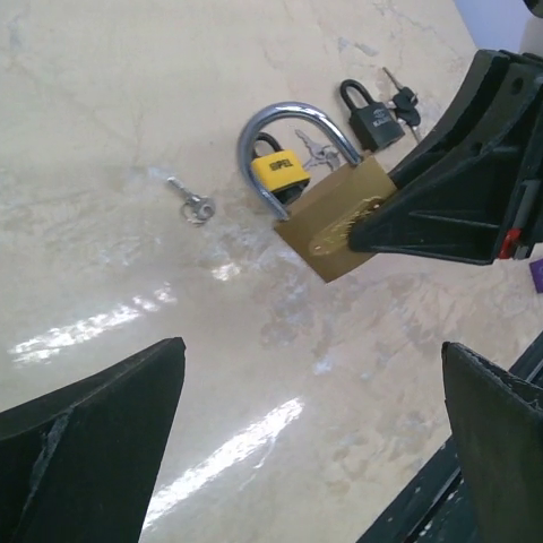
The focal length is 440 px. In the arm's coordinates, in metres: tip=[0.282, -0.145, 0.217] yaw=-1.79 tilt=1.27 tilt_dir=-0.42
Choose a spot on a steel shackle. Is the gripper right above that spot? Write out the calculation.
Steel shackle: at (286, 110)
Spot straight below the gripper: (160, 396)
Offset right in the picture ≈ -0.002 m
Offset up in the picture ≈ 0.116 m
Picture right, in the arm's axes = (cos(yaw), sin(yaw)) = (cos(-1.79), sin(-1.79)) = (-0.217, -0.976)
Picture up, in the arm's axes = (-sin(yaw), cos(yaw)) = (0.976, -0.217)
Move = offset right · picture right + offset up · picture up = -0.002 · (-0.217, -0.976) + 0.116 · (0.976, -0.217) = (0.114, -0.023) m
New position = tip + move = (0.282, -0.145) + (0.114, -0.023) = (0.396, -0.168) m
Length of the move = √(0.114² + (-0.023)²) = 0.116 m
Lined up (within 0.02 m)? 0.116 ≥ 0.02, so no
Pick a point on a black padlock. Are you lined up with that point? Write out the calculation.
Black padlock: at (371, 121)
Spot straight below the gripper: (160, 396)
Offset right in the picture ≈ 0.176 m
Offset up in the picture ≈ 0.303 m
Picture right, in the arm's axes = (cos(yaw), sin(yaw)) = (cos(-1.79), sin(-1.79)) = (-0.217, -0.976)
Picture up, in the arm's axes = (-sin(yaw), cos(yaw)) = (0.976, -0.217)
Move = offset right · picture right + offset up · picture up = 0.176 · (-0.217, -0.976) + 0.303 · (0.976, -0.217) = (0.258, -0.238) m
New position = tip + move = (0.282, -0.145) + (0.258, -0.238) = (0.540, -0.383) m
Length of the move = √(0.258² + (-0.238)²) = 0.351 m
Lined up (within 0.02 m)? 0.351 ≥ 0.02, so no
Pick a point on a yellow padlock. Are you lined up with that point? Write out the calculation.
Yellow padlock: at (281, 172)
Spot straight below the gripper: (160, 396)
Offset right in the picture ≈ 0.070 m
Offset up in the picture ≈ 0.194 m
Picture right, in the arm's axes = (cos(yaw), sin(yaw)) = (cos(-1.79), sin(-1.79)) = (-0.217, -0.976)
Picture up, in the arm's axes = (-sin(yaw), cos(yaw)) = (0.976, -0.217)
Move = offset right · picture right + offset up · picture up = 0.070 · (-0.217, -0.976) + 0.194 · (0.976, -0.217) = (0.174, -0.110) m
New position = tip + move = (0.282, -0.145) + (0.174, -0.110) = (0.456, -0.255) m
Length of the move = √(0.174² + (-0.110)²) = 0.206 m
Lined up (within 0.02 m)? 0.206 ≥ 0.02, so no
